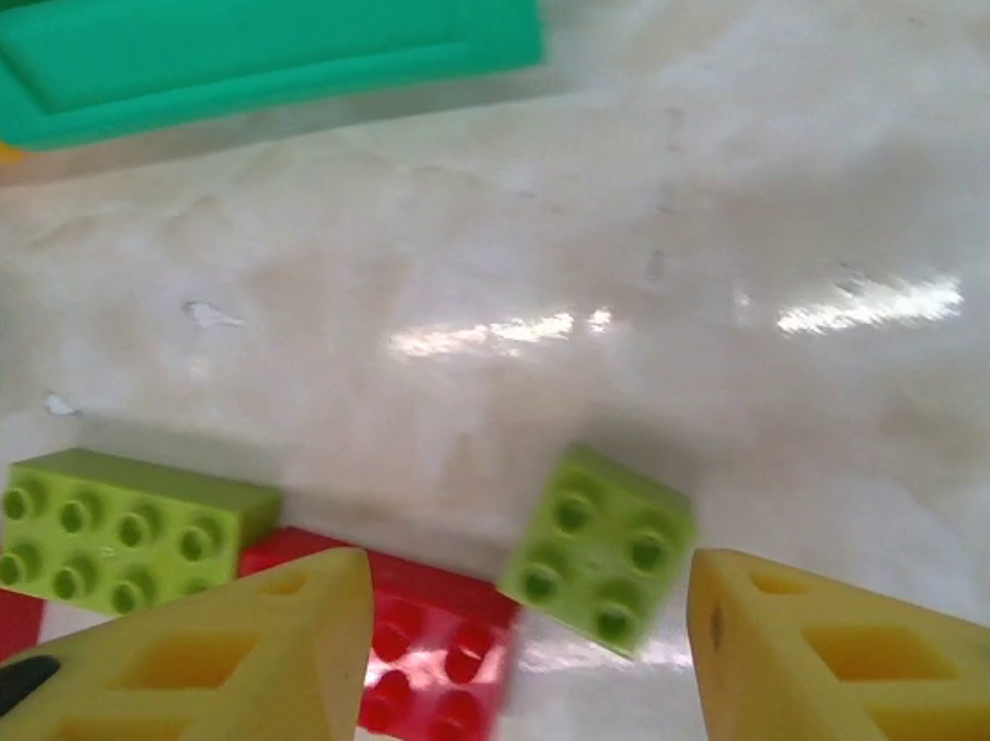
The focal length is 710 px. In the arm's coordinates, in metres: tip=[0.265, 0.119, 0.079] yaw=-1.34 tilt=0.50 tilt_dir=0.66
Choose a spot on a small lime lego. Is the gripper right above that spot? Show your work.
Small lime lego: at (598, 547)
Where the gripper would land: (585, 491)
Error right in the image ≈ 0.003 m
Error up in the image ≈ -0.011 m
Image right, in the arm's axes = (cos(yaw), sin(yaw)) = (cos(-1.34), sin(-1.34)) = (0.229, -0.973)
Image up, in the arm's axes = (-sin(yaw), cos(yaw)) = (0.973, 0.229)
Move = error right × image right + error up × image up = 0.003 × (0.229, -0.973) + (-0.011) × (0.973, 0.229) = (-0.010, -0.005) m
New position = tip + move = (0.265, 0.119) + (-0.010, -0.005) = (0.255, 0.114) m
Length of the move = √((-0.010)² + (-0.005)²) = 0.011 m
Lined up (within 0.02 m)? 0.011 < 0.02, so yes
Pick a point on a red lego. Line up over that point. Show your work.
Red lego: at (427, 642)
Where the gripper would land: (585, 491)
Error right in the image ≈ -0.035 m
Error up in the image ≈ -0.035 m
Image right, in the arm's axes = (cos(yaw), sin(yaw)) = (cos(-1.34), sin(-1.34)) = (0.229, -0.973)
Image up, in the arm's axes = (-sin(yaw), cos(yaw)) = (0.973, 0.229)
Move = error right × image right + error up × image up = -0.035 × (0.229, -0.973) + (-0.035) × (0.973, 0.229) = (-0.042, 0.026) m
New position = tip + move = (0.265, 0.119) + (-0.042, 0.026) = (0.223, 0.145) m
Length of the move = √((-0.042)² + 0.026²) = 0.049 m
Lined up before the move (within 0.02 m)? 0.049 ≥ 0.02, so no
